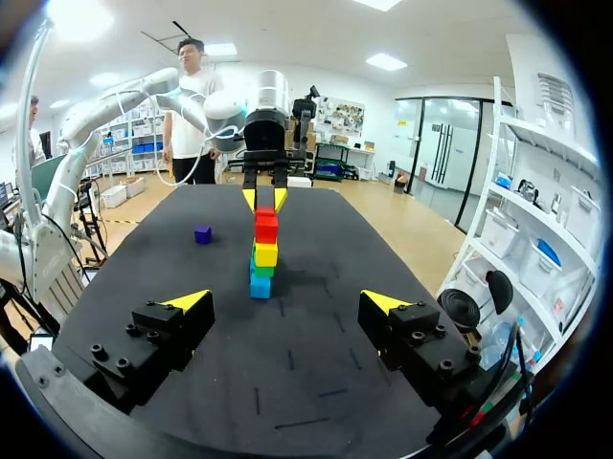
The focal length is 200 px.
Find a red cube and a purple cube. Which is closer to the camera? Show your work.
Red cube: pixel (266, 225), depth ≈ 27.7 cm
Purple cube: pixel (203, 229), depth ≈ 41.5 cm
Depths: 27.7 < 41.5
Answer: red cube
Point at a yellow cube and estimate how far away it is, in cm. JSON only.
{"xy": [266, 252], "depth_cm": 28.0}
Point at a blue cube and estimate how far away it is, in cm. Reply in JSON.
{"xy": [261, 284], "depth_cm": 29.4}
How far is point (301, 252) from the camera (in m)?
0.432
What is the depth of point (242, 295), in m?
0.306
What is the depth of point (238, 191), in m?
0.739
